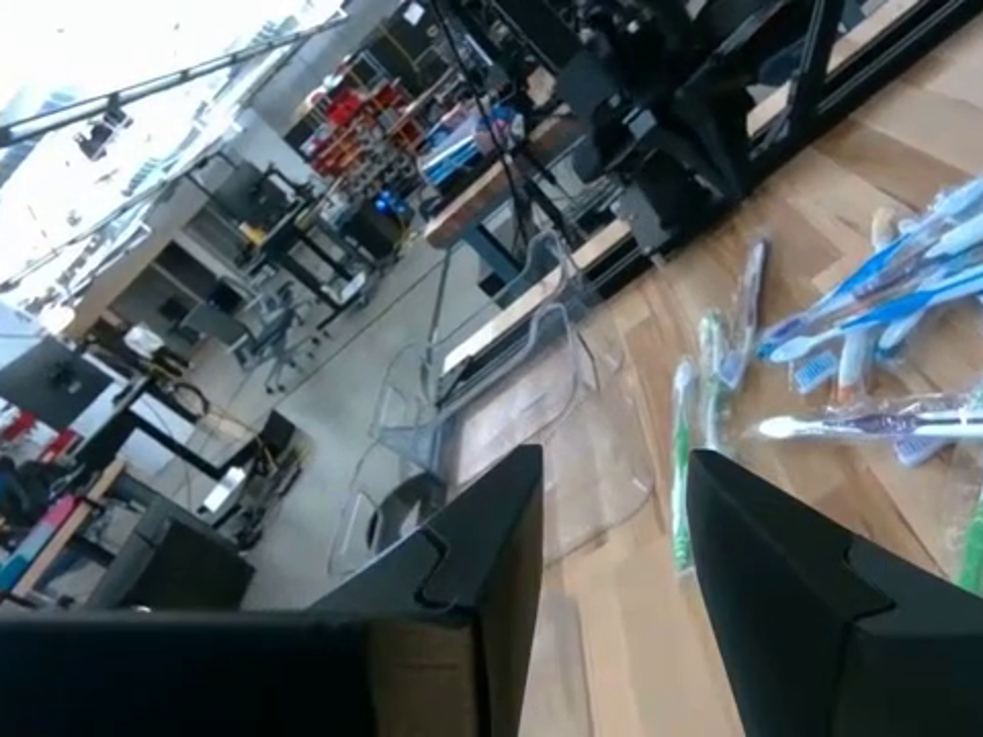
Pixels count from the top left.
Would a small leftward shift of the gripper, as seen by the wrist camera, take it away from or toward the green handle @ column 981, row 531?
Answer: Away from.
Would you need to subtract from the green handle's x-coordinate to reach the centre's x?
Answer: Yes.
